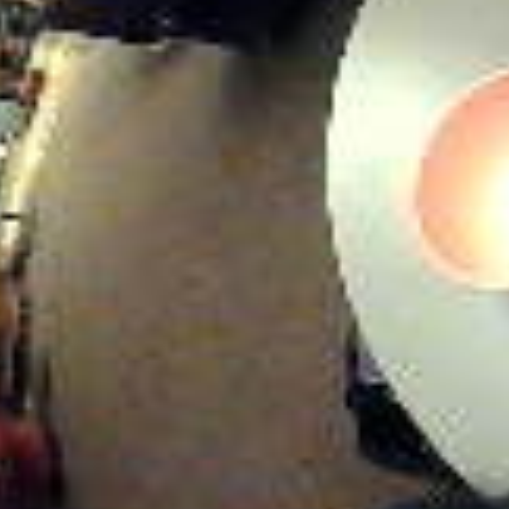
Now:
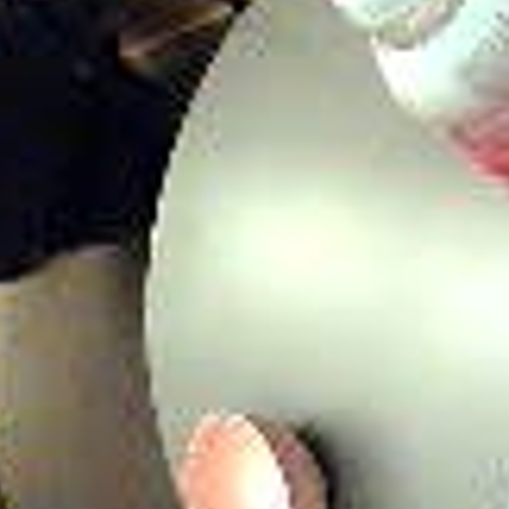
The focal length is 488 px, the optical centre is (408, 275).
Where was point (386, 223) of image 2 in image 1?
out of view
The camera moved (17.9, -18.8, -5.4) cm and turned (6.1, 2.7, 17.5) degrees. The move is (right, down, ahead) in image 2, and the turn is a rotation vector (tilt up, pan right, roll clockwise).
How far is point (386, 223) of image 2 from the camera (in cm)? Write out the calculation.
Match in image 1: out of view, so can't triangulate
Estimated depth ≈ 36.5 cm
